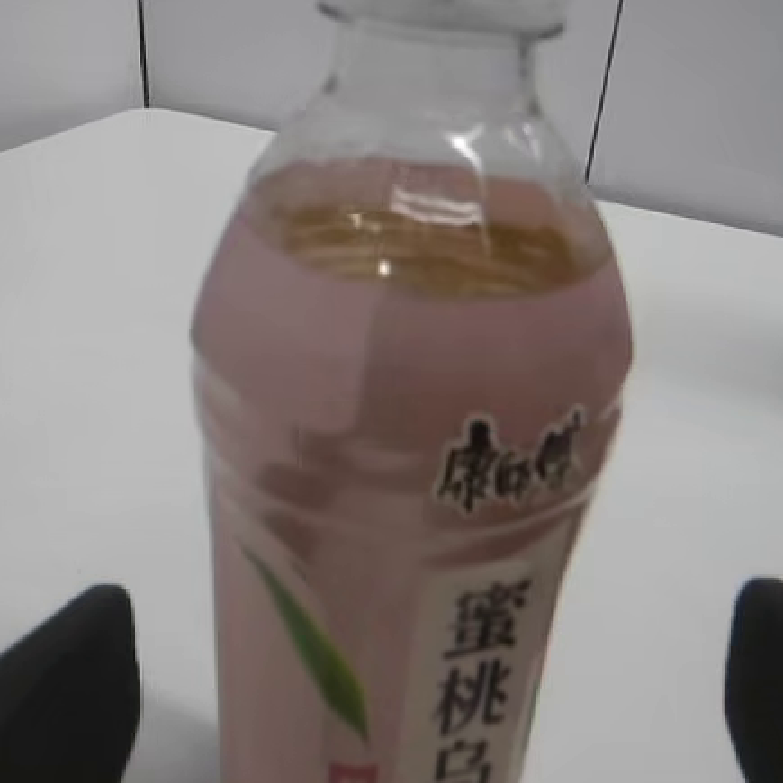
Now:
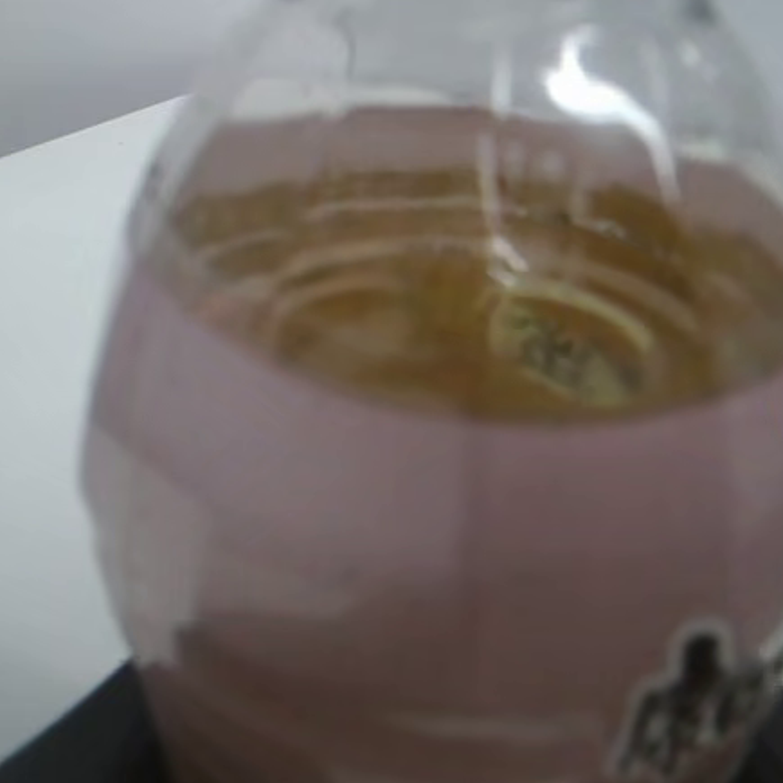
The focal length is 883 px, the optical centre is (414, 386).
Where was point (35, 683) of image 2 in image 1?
out of view
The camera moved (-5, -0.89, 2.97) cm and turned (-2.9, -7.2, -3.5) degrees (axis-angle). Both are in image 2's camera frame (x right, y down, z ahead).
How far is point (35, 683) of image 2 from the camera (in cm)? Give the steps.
Same point in image 1: out of view, so can't triangulate
Estimated depth ≈ 20.3 cm
